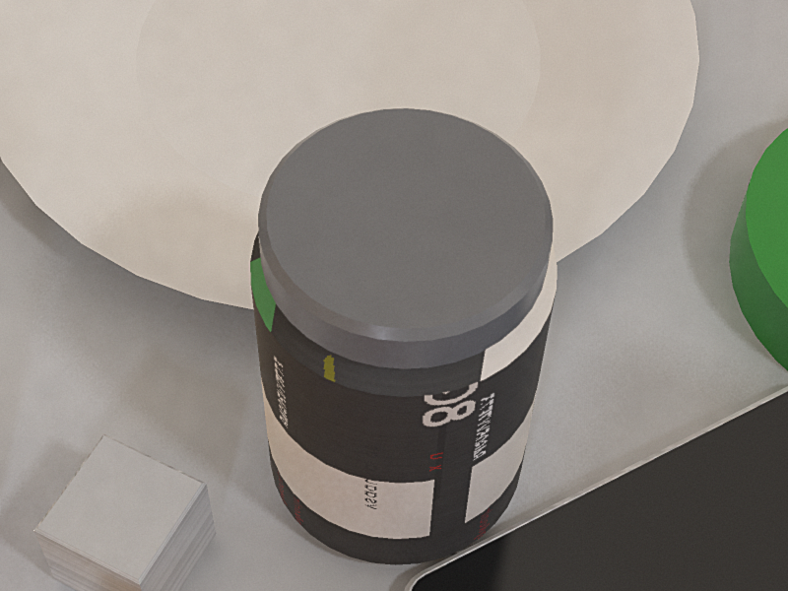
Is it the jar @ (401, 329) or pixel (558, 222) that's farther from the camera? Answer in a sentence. Of the jar @ (401, 329) and pixel (558, 222), the one farther from the camera is pixel (558, 222).
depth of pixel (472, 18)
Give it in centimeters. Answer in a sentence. Seen from the camera, pixel (472, 18) lies at a depth of 51.6 cm.
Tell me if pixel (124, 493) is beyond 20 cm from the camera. yep
